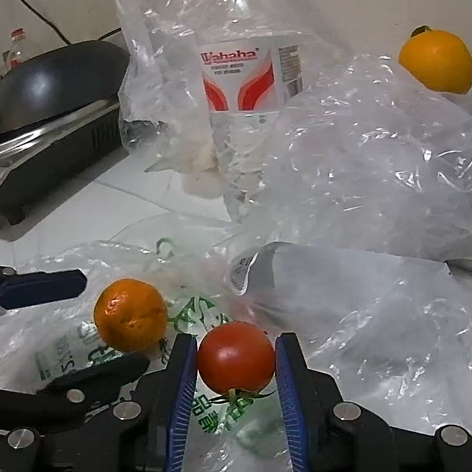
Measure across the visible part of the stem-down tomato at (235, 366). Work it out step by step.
Real size ≈ 2.6 cm
Endpoints: (231, 321), (239, 395)
Size in pixels = √((239 - 231)² + (395 - 321)²) = 74 px
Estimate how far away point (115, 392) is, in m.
0.15
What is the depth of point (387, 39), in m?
0.41
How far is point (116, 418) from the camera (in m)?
0.07
